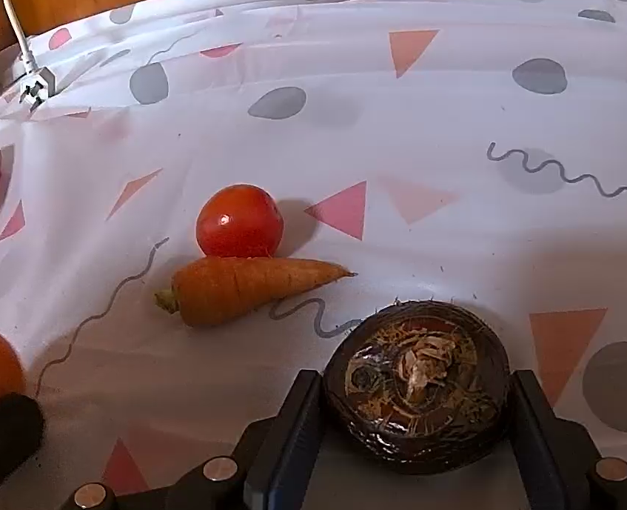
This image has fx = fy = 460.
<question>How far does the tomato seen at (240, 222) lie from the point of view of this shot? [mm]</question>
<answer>Roughly 149 millimetres.</answer>
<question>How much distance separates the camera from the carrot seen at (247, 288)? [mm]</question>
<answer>Roughly 139 millimetres.</answer>
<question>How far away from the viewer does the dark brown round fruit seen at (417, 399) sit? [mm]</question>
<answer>Roughly 95 millimetres.</answer>
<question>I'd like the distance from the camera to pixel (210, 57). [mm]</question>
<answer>Roughly 244 millimetres.</answer>
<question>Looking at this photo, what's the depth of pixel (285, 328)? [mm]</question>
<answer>Roughly 140 millimetres.</answer>
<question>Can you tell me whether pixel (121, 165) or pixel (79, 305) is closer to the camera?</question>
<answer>Pixel (79, 305).</answer>
